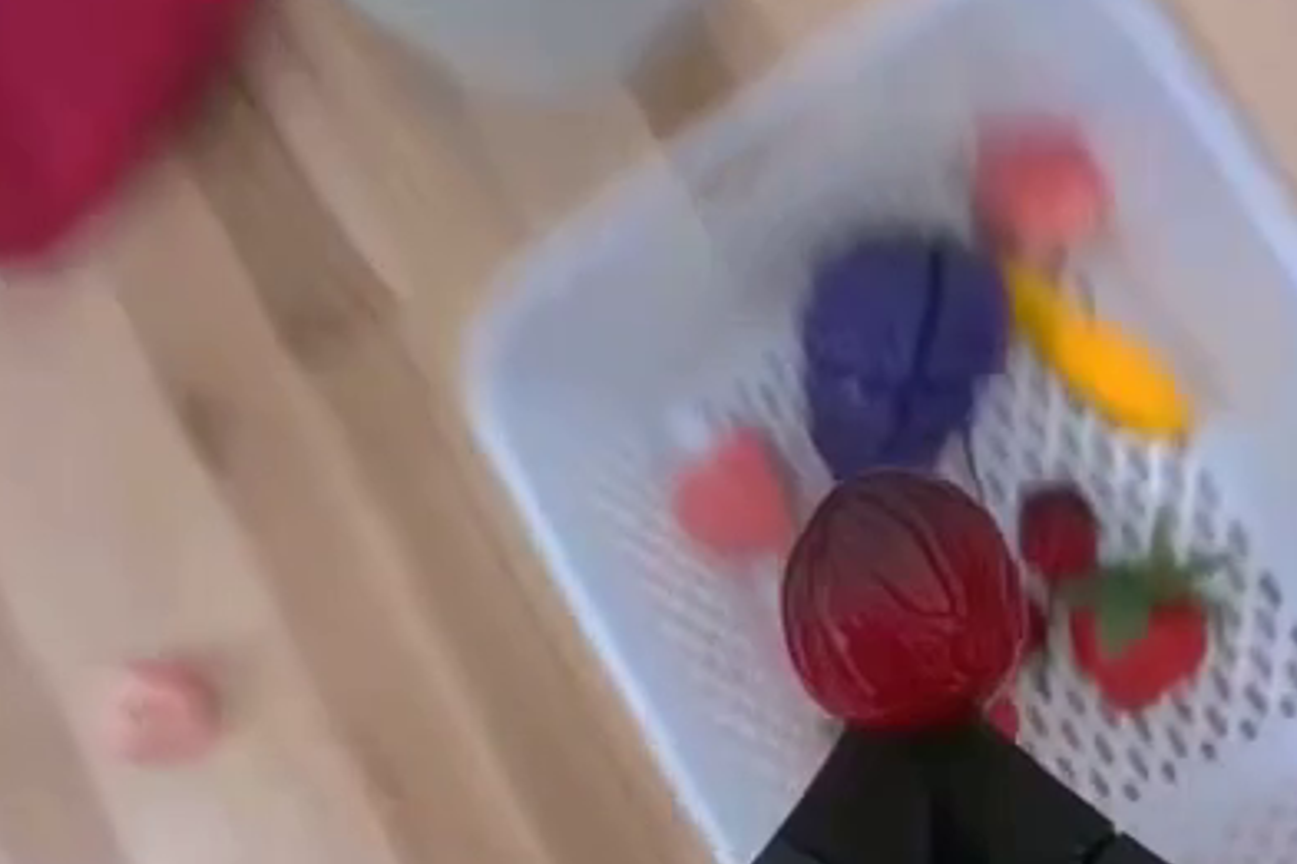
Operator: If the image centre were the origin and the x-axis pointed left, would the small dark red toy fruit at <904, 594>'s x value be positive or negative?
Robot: negative
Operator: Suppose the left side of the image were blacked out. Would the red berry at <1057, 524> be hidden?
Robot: no
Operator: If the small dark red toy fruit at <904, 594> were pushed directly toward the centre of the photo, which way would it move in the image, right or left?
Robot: left
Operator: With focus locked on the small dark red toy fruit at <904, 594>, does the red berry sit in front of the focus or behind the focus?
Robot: behind the focus
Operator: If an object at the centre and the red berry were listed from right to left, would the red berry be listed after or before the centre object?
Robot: before
